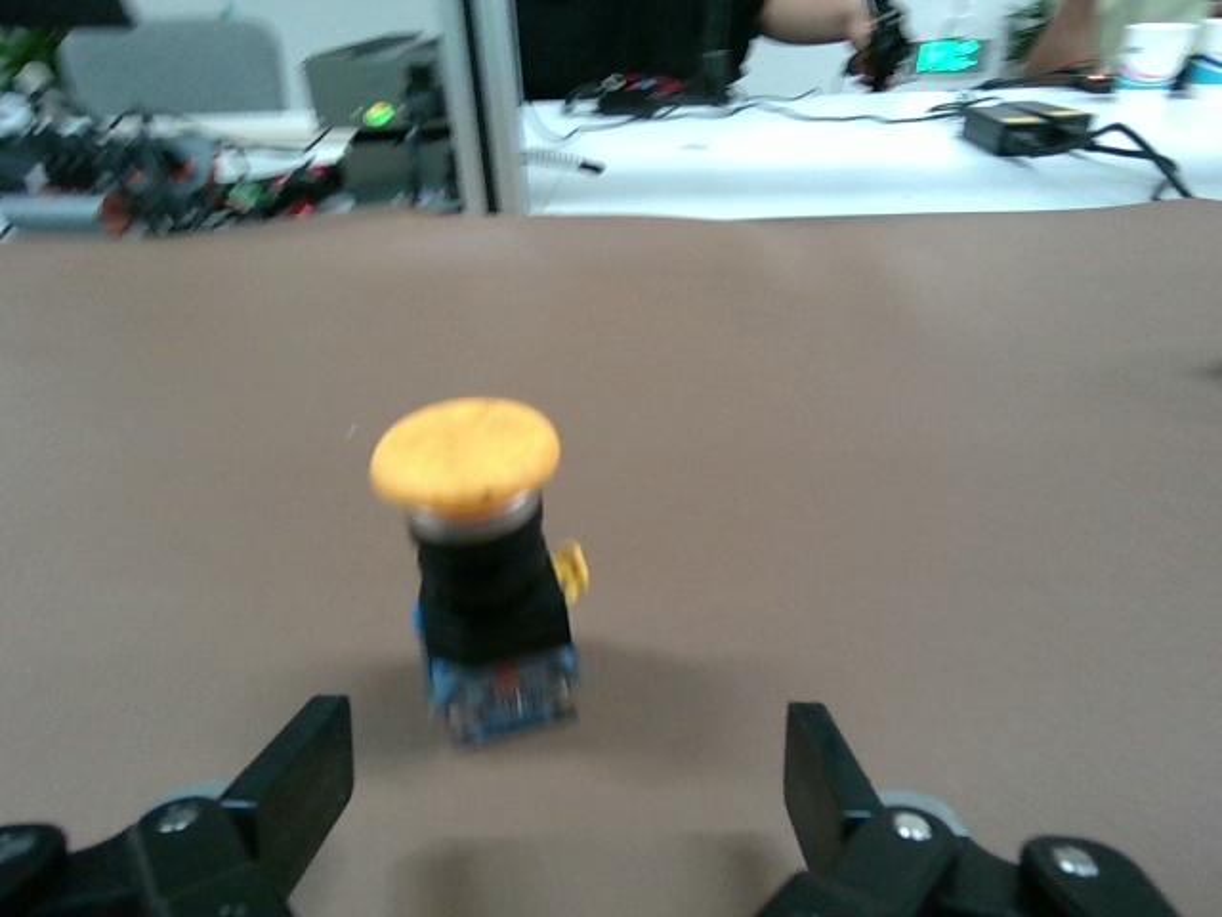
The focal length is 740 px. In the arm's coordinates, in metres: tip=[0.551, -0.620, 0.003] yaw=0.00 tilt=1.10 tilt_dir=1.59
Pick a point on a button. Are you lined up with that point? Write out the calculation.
Button: pixel (478, 575)
Where the gripper would land if lowered straight down: (573, 769)
Error right in the picture: about -0.017 m
Error up in the picture: about 0.016 m
Picture right, in the arm's axes = (cos(yaw), sin(yaw)) = (cos(0.00), sin(0.00)) = (1.000, 0.000)
Picture up, in the arm's axes = (-sin(yaw), cos(yaw)) = (0.000, 1.000)
Move = error right * picture right + error up * picture up = -0.017 * (1.000, 0.000) + 0.016 * (0.000, 1.000) = (-0.017, 0.016) m
New position = tip + move = (0.551, -0.620) + (-0.017, 0.016) = (0.534, -0.604) m
Length of the move = sqrt((-0.017)^2 + 0.016^2) = 0.023 m
Lined up (within 0.02 m)? 0.023 >= 0.02, so no
